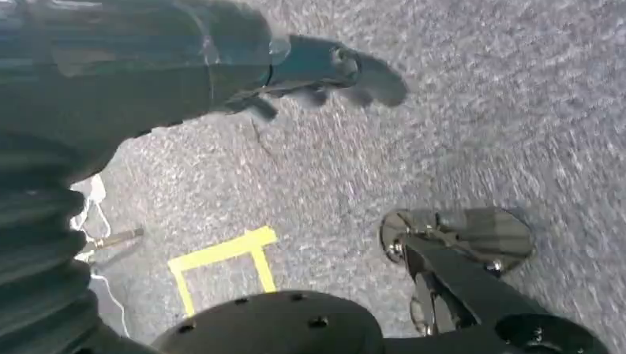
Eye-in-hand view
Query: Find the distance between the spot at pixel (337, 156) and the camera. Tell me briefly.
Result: Close to 467 millimeters.
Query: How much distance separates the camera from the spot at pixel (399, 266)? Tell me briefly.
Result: Looks like 423 millimeters.
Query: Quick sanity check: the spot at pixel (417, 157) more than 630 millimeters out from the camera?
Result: No.
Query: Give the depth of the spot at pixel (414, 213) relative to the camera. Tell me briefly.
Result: Roughly 407 millimeters from the viewpoint.
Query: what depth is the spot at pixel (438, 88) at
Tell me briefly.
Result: 384 millimeters.
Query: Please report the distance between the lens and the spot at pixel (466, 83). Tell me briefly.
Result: Depth: 365 millimeters.
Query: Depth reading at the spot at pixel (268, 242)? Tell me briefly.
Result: 553 millimeters from the camera.
